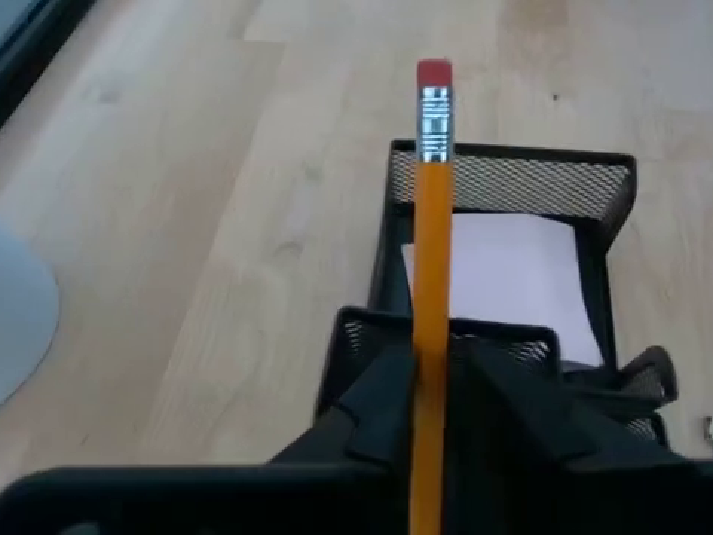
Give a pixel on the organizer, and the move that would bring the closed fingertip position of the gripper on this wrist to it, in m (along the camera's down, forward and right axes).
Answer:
(513, 170), offset (-0.061, 0.091, 0.049)

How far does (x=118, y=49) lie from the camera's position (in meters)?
0.34

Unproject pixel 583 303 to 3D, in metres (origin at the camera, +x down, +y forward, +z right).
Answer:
(0.016, 0.201, 0.098)

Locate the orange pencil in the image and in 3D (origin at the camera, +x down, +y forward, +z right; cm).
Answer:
(432, 237), at (-0.6, 9.6, 1.5)

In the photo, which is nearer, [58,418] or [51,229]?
[58,418]

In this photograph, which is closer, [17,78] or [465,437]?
[465,437]

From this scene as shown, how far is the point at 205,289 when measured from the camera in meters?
0.24

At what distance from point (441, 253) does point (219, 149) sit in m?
0.22

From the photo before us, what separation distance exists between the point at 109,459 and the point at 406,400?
0.572ft

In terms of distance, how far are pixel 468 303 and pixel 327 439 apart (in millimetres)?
137

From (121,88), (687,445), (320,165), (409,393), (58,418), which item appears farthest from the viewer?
(121,88)

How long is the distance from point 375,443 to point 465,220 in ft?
0.56

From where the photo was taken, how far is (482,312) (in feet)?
0.62

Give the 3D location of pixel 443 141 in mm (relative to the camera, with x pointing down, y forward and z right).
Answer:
(-25, 96, 18)

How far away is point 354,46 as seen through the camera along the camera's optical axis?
318 mm

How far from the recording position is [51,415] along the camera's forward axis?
0.21 m

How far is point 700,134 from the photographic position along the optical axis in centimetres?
25.6

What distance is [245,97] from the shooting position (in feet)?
0.99

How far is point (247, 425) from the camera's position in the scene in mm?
203
